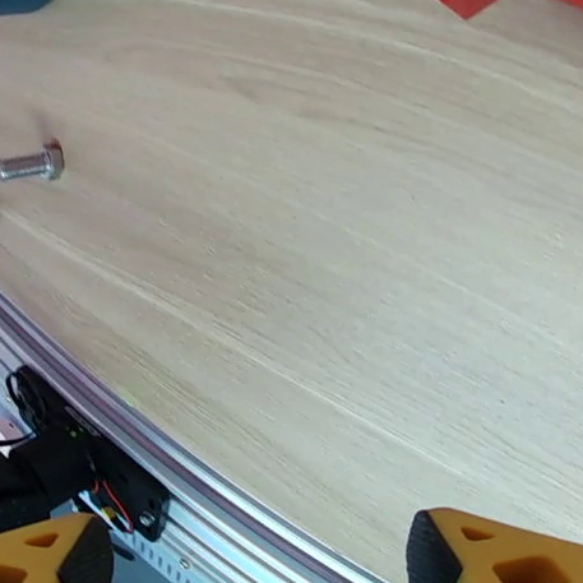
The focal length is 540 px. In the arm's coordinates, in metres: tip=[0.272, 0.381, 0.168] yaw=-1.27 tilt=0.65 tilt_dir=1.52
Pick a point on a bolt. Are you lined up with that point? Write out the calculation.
Bolt: at (28, 166)
Where the gripper would land if lowered vertically: (476, 308)
Error right in the image ≈ -0.286 m
Error up in the image ≈ 0.053 m
Image right, in the arm's axes = (cos(yaw), sin(yaw)) = (cos(-1.27), sin(-1.27)) = (0.296, -0.955)
Image up, in the arm's axes = (-sin(yaw), cos(yaw)) = (0.955, 0.296)
Move = error right × image right + error up × image up = -0.286 × (0.296, -0.955) + 0.053 × (0.955, 0.296) = (-0.034, 0.289) m
Goal = tip + move = (0.272, 0.381) + (-0.034, 0.289) = (0.238, 0.670) m
Length of the move = √((-0.034)² + 0.289²) = 0.291 m
Lined up (within 0.02 m)? 0.291 ≥ 0.02, so no
